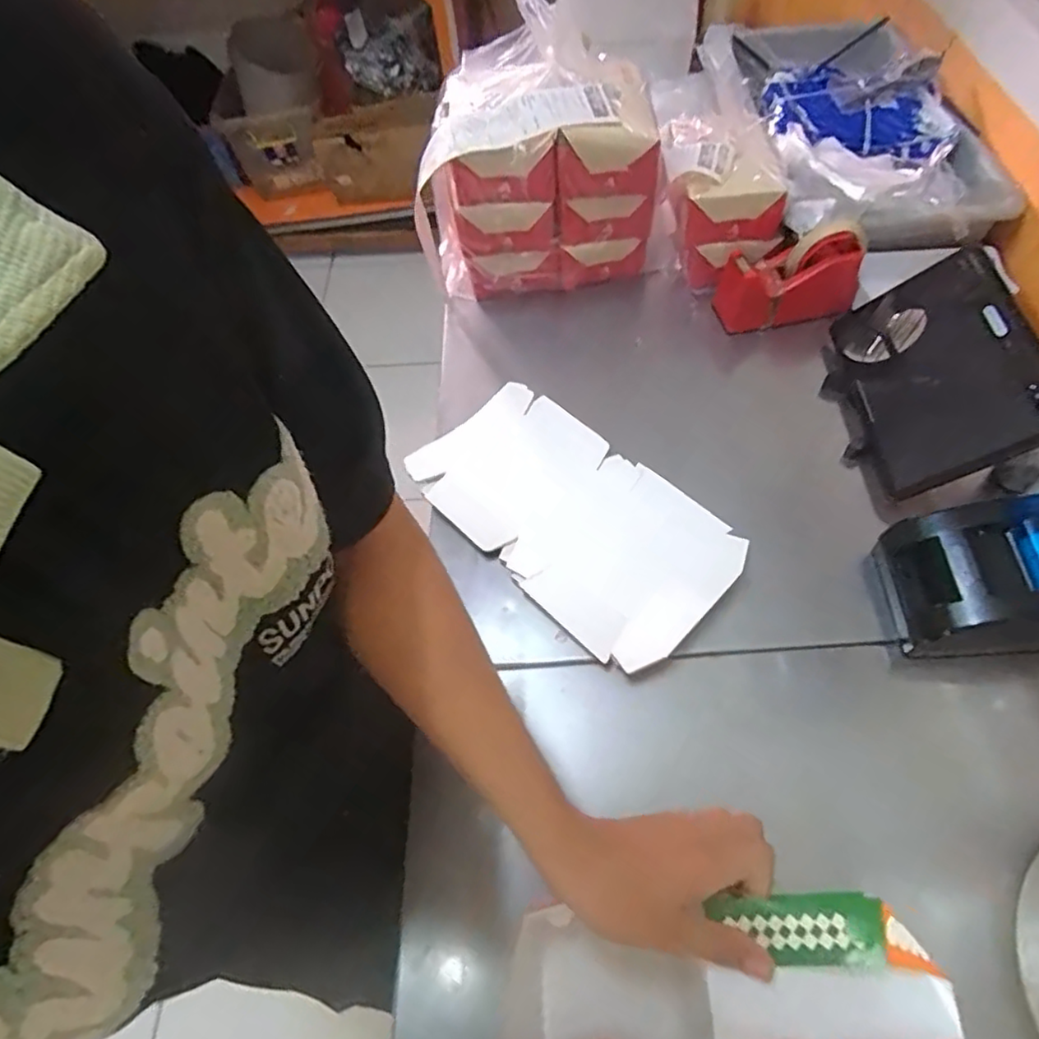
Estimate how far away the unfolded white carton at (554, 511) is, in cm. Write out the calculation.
Opposite edges: (464, 422), (696, 627)
Actual span ~ 30.5 cm
Apparent span = sqrt((696 - 464)**2 + (627 - 422)**2) = 310 px
Focal length ~ 640 px
Distance = focal length * actual span / apparent span = 640 * 30.5 / 310 = 63.0 cm
